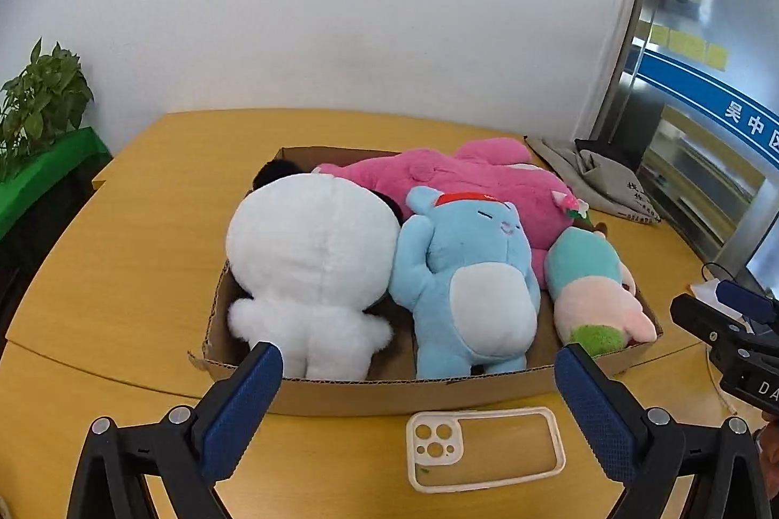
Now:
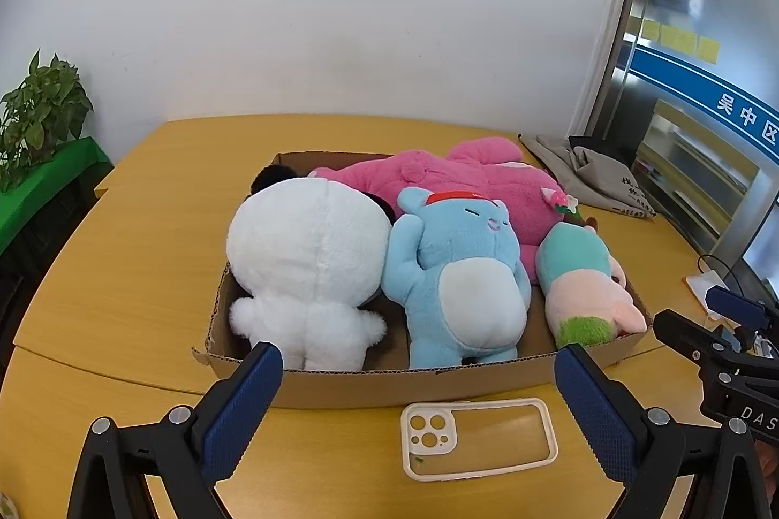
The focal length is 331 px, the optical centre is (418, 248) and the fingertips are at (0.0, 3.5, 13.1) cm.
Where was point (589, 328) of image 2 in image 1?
[600, 336]
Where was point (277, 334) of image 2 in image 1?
[279, 336]
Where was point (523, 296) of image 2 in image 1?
[534, 302]
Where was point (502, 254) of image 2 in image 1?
[514, 259]
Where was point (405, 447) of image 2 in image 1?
[410, 458]
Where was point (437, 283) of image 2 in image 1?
[448, 288]
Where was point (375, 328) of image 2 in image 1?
[381, 333]
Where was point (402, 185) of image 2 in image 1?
[411, 184]
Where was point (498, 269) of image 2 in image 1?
[510, 274]
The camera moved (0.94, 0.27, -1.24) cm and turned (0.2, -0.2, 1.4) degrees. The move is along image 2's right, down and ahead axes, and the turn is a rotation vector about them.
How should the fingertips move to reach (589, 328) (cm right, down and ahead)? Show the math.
Same point in image 1: (600, 336)
Lens distortion: too large to triangulate
Depth ≈ 27.9 cm
Right of the camera ≈ 16.3 cm
Down from the camera ≈ 7.6 cm
From the fingertips = (right, down, depth) - fingertips = (16.3, 7.6, 27.9) - (0.0, 3.5, 13.1) = (16.3, 4.1, 14.8) cm
Is that point where the fingertips would close? no
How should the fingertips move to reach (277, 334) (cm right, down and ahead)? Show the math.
Same point in image 1: (279, 336)
Lens distortion: small
Without the rotation = (279, 336) rotated by (-0.2, 0.2, -1.4) degrees = (282, 340)
Disparity in y = 340 - 334 = 6 px, too small to triangulate
Depth ≈ 23.9 cm
Right of the camera ≈ -11.1 cm
Down from the camera ≈ 6.8 cm
From the fingertips = (right, down, depth) - fingertips = (-11.1, 6.8, 23.9) - (0.0, 3.5, 13.1) = (-11.1, 3.3, 10.8) cm
Is that point where the fingertips would close? no
